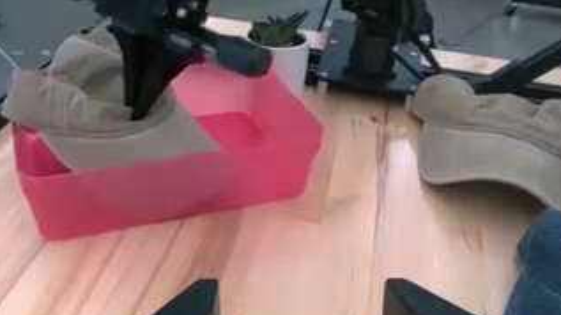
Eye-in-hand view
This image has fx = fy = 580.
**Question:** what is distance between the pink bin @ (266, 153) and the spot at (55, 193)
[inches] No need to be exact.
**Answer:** around 7 in

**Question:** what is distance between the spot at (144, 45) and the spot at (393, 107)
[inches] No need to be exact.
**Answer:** around 14 in

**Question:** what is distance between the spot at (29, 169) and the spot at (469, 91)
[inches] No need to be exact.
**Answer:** around 18 in

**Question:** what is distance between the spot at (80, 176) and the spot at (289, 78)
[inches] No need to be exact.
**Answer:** around 12 in

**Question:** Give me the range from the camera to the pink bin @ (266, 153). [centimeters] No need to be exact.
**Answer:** around 48 cm

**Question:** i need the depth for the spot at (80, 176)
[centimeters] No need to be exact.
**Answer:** around 42 cm

